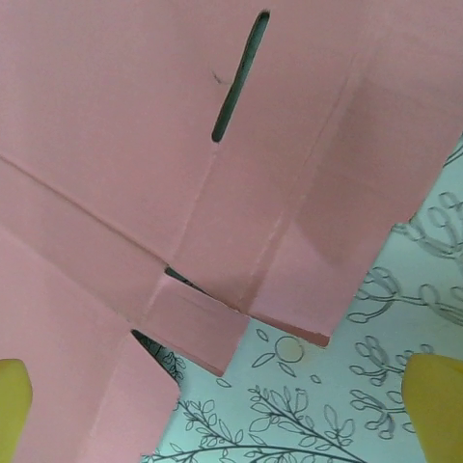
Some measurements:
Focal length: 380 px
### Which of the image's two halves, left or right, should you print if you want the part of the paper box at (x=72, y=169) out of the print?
Right

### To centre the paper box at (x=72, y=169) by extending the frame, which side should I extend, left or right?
Left

